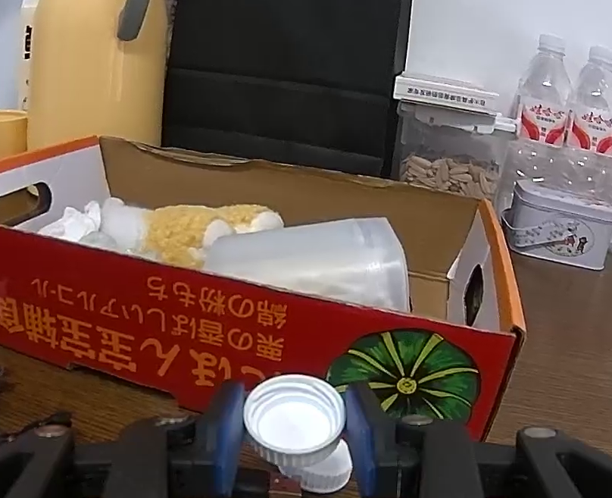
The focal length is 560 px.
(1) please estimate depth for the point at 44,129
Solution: Approximately 488 millimeters.
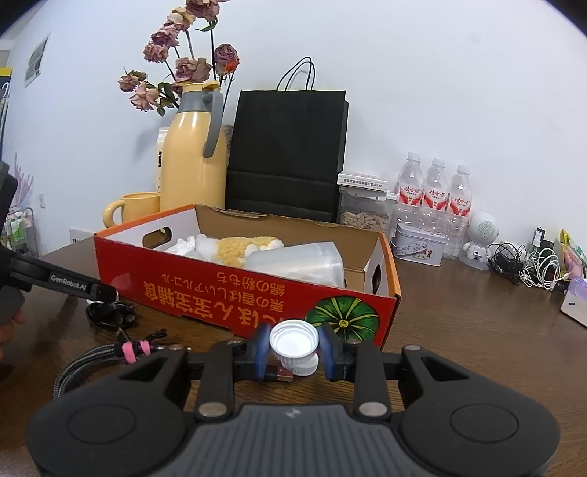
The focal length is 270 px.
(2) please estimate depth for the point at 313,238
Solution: Approximately 423 millimeters.
